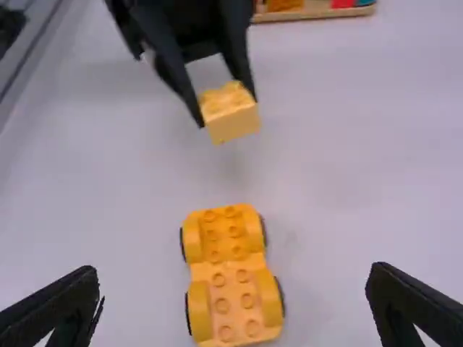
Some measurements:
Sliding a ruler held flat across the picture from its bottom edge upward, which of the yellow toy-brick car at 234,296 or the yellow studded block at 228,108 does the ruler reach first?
the yellow toy-brick car
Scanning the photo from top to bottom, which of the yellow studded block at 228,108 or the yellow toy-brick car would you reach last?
the yellow toy-brick car
